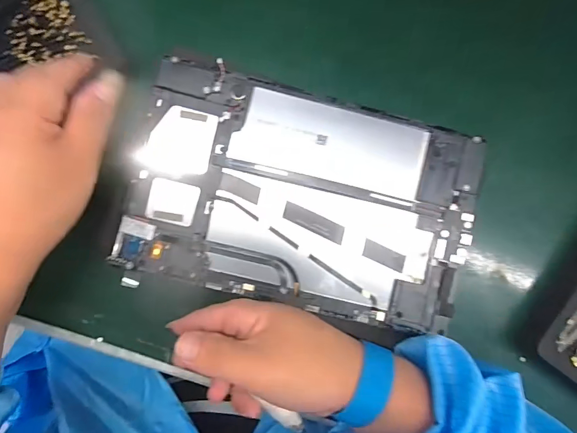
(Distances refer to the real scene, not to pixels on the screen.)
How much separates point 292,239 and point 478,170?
0.143 meters

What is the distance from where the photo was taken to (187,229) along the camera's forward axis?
0.266 meters

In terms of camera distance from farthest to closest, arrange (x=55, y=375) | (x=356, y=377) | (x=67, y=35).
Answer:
(x=55, y=375), (x=67, y=35), (x=356, y=377)

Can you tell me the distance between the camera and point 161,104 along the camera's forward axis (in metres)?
0.267

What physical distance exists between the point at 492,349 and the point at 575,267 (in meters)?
0.086

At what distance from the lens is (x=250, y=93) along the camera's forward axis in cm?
27.3

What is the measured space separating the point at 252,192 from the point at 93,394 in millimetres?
216

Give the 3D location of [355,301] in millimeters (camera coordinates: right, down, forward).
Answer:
(47, 61, 275)

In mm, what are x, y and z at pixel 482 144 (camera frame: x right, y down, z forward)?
(140, -52, 282)

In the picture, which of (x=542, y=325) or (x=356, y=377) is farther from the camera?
(x=542, y=325)

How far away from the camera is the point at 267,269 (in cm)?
27.1

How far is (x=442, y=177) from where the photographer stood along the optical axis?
0.280 metres

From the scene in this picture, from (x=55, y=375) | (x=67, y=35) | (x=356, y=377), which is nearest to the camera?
(x=356, y=377)

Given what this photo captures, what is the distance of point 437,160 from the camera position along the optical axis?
281mm

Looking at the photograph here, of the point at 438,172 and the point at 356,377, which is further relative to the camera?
the point at 438,172

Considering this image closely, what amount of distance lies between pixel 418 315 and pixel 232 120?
191 mm

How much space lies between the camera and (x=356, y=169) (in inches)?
10.99

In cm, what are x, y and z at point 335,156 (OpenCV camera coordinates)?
(3.3, -4.3, 27.8)

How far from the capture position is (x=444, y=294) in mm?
278

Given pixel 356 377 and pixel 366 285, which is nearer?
pixel 356 377

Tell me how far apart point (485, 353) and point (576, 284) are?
8.3 centimetres

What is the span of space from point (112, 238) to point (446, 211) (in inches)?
9.29

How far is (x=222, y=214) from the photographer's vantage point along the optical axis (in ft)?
0.882
